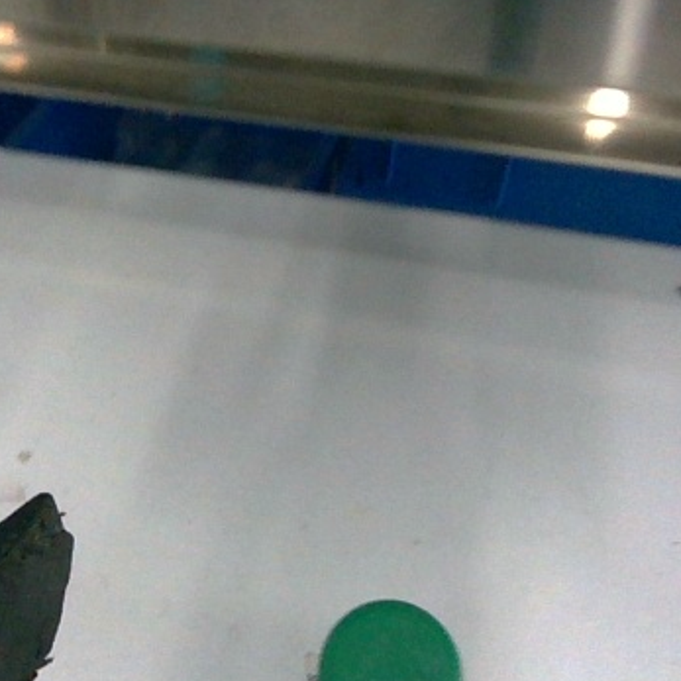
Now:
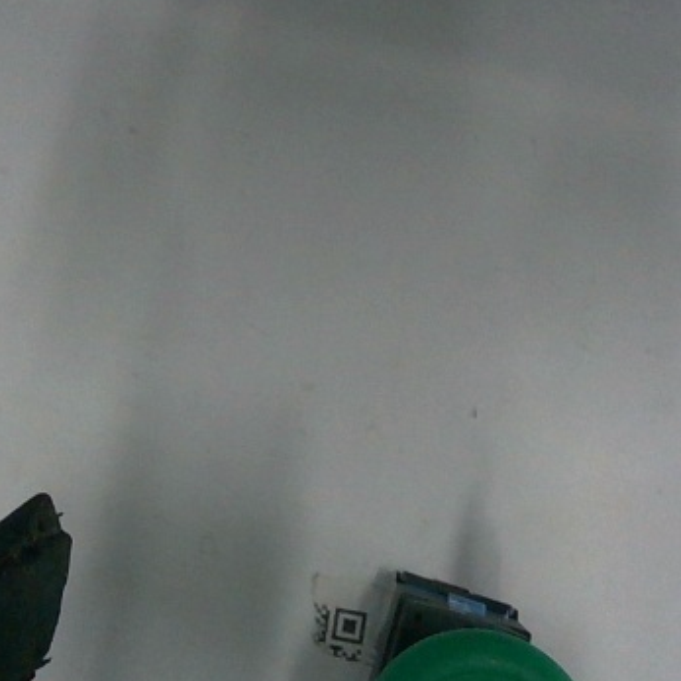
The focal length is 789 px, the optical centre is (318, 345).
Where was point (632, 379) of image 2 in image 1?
[523, 518]
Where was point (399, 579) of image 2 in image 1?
hidden
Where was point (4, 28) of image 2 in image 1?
[119, 313]
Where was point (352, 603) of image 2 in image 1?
hidden
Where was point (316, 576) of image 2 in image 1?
[309, 654]
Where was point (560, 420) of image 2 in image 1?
[475, 546]
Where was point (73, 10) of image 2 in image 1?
[162, 302]
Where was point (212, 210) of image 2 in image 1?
[245, 417]
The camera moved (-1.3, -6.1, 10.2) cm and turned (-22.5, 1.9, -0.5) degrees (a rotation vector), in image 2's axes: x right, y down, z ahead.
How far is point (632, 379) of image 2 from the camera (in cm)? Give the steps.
In image 1: (523, 518)
Lens distortion: small
With the camera's turn undone = (523, 518) rotated by (22.5, -1.9, 0.5) degrees = (493, 205)
Parallax in y = 205 − 379 = -174 px
Pixels from centre = 205 − 345 = -140 px
Depth = (focal length × move down − pixels from centre × move ahead) / parallax = (789 × (-6.1) − (-140) × 10.2) / (-174) = (-4812.9 − (-1428)) / (-174) = -3384.9 / (-174) = 19.5 cm
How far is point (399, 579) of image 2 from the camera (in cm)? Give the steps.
In image 1: hidden, so can't triangulate
Depth ≈ 18.9 cm
